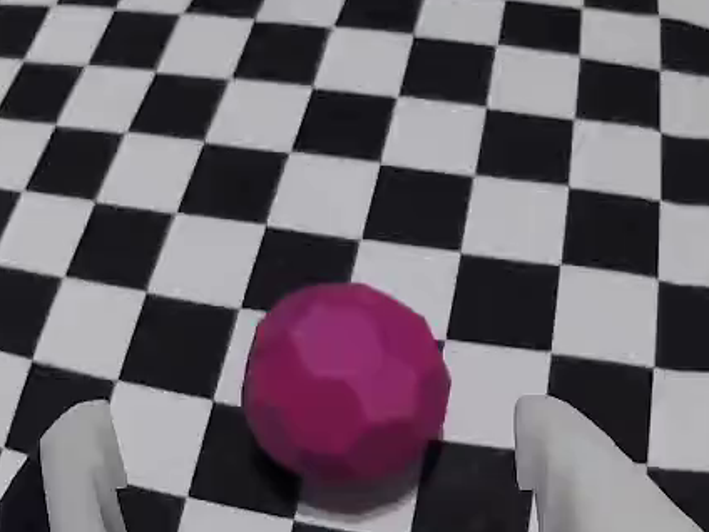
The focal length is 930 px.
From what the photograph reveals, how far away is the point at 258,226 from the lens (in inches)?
7.42

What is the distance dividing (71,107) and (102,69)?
0.045ft

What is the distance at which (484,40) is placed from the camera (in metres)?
0.215

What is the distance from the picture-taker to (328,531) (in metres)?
0.154

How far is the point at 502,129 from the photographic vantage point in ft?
0.654

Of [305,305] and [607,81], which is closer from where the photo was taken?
[305,305]

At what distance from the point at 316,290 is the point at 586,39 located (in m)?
0.109

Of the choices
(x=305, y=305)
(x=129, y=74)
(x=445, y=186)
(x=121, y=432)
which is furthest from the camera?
(x=129, y=74)

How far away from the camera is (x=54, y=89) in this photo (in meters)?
0.214

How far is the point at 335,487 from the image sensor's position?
0.518 ft

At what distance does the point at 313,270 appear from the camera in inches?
7.17

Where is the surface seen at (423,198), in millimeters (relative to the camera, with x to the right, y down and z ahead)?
(14, -14, 190)

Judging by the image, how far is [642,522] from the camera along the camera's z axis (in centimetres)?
8.2

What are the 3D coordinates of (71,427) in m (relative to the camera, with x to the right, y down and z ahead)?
(-0.037, 0.021, 0.111)

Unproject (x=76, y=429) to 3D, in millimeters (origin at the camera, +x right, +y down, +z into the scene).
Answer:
(-36, 21, 111)

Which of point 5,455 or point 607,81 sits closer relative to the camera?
point 5,455

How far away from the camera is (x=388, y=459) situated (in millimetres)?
140

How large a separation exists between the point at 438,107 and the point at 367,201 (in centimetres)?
3.0

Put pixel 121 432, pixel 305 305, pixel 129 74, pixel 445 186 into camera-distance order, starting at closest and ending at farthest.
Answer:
1. pixel 305 305
2. pixel 121 432
3. pixel 445 186
4. pixel 129 74

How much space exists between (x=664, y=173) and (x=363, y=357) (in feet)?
0.301

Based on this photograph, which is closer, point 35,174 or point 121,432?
point 121,432

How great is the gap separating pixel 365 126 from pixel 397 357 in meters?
0.077

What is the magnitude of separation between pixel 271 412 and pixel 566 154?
0.093 meters
